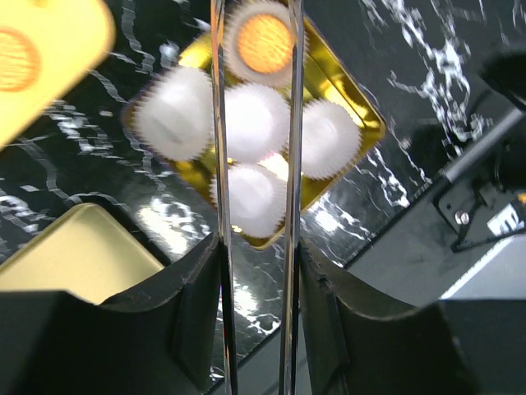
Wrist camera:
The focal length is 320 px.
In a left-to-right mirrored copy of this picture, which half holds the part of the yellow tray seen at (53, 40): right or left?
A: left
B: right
B
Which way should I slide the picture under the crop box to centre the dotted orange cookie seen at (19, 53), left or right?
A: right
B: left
A
